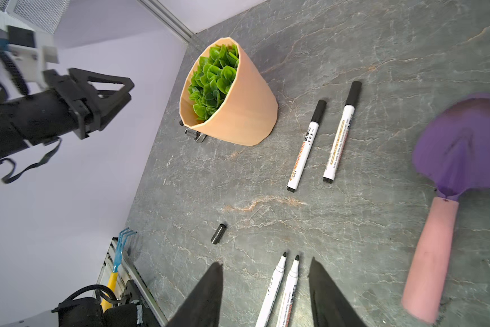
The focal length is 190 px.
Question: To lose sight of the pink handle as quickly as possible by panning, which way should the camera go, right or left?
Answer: Left

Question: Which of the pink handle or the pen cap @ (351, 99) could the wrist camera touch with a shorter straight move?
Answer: The pink handle

